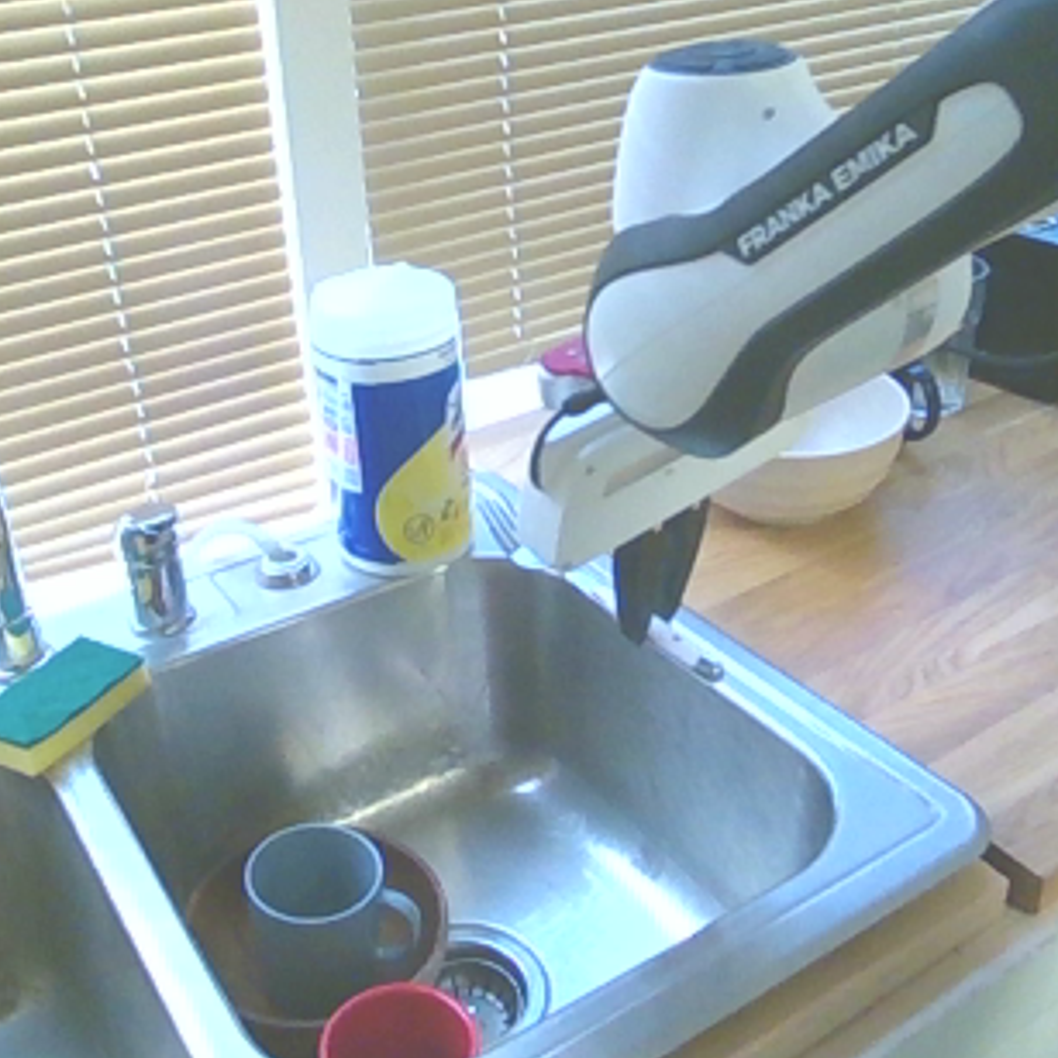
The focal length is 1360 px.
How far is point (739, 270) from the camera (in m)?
0.504
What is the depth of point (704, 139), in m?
0.608
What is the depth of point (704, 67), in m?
0.627
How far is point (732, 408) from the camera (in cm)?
52.3
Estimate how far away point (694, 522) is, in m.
0.775
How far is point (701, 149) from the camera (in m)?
0.610
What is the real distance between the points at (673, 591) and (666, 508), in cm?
8.0
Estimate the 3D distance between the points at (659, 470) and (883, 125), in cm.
30.2
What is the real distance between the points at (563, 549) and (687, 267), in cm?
21.9
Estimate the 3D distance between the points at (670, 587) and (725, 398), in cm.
29.3
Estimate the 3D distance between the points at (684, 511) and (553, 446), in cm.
12.7
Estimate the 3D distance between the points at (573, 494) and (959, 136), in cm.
29.8
